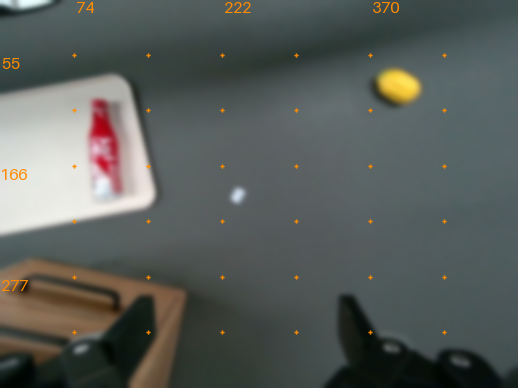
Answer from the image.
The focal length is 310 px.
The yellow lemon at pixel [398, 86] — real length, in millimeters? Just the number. 90
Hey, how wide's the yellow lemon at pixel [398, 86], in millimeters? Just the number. 57
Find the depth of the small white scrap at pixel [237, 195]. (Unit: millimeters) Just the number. 649
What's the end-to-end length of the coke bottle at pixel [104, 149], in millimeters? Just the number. 193
